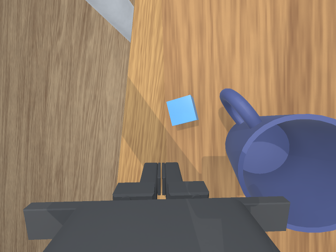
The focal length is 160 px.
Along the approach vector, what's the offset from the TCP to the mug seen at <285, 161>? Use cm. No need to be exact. 4 cm
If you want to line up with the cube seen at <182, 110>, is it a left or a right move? right
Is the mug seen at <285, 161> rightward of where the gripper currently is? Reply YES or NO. YES
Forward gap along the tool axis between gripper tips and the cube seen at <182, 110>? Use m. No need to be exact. 0.05 m
